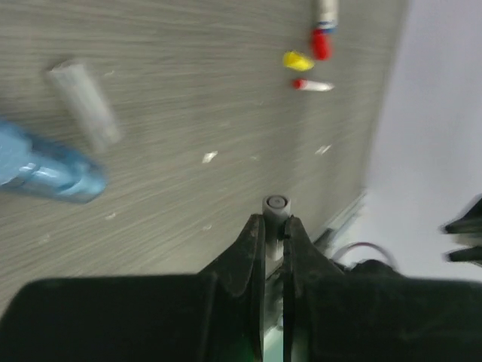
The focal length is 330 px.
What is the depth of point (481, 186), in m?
0.635
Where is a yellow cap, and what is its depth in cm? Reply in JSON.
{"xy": [297, 60], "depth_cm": 28.8}
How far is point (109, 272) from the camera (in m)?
0.195
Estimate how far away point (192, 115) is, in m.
0.209
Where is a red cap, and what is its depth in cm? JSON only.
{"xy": [321, 44], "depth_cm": 31.9}
